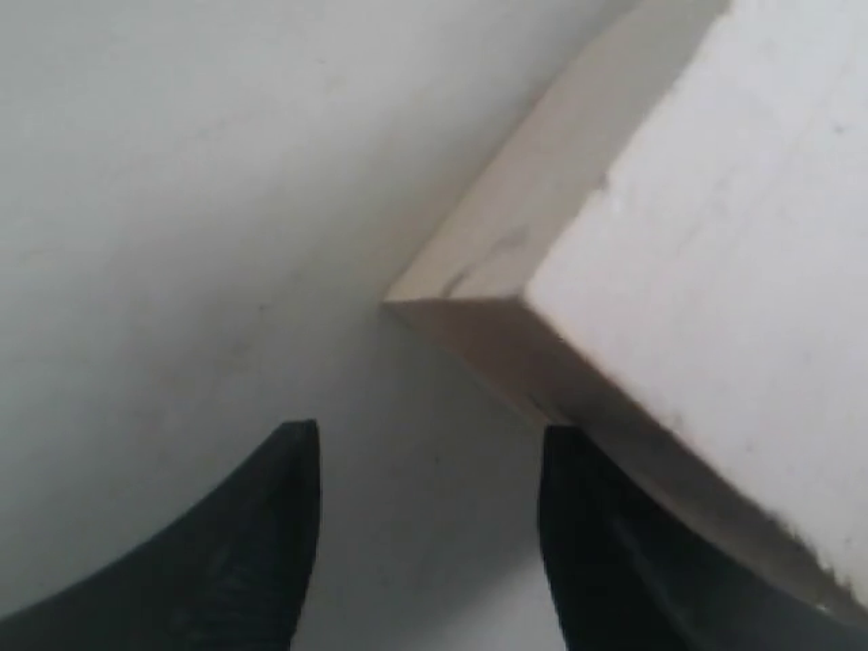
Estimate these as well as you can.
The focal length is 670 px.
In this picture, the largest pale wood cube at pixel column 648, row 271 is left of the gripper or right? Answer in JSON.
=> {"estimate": "right"}
